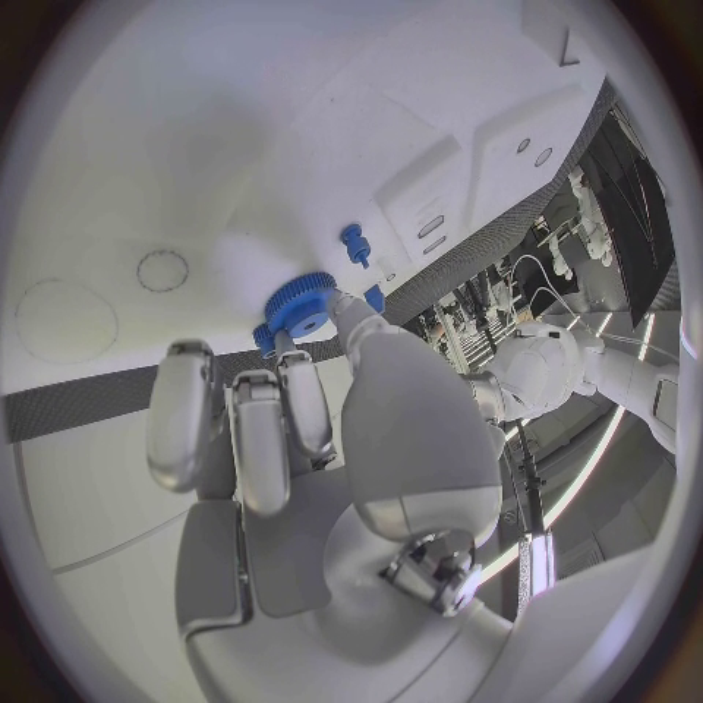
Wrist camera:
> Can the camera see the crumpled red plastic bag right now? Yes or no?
No
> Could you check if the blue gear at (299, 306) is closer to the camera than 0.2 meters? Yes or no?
Yes
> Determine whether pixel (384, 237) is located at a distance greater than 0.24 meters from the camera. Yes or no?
No
